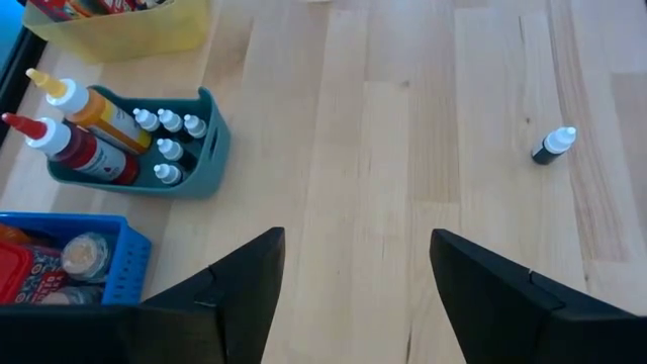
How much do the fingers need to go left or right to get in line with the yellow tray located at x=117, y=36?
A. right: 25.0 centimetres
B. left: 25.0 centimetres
B.

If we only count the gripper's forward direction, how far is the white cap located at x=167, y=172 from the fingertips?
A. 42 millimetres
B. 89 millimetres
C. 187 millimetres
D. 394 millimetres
C.

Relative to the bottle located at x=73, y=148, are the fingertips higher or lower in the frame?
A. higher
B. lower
B.

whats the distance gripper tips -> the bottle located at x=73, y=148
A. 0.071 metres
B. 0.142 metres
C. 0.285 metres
C.

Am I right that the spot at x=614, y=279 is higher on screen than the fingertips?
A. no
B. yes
A.

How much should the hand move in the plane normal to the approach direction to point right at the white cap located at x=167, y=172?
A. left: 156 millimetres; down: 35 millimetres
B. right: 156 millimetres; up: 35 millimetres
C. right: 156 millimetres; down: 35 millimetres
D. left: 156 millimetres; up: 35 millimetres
A.

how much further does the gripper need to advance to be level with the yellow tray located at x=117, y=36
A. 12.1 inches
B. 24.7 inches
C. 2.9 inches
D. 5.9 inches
A.

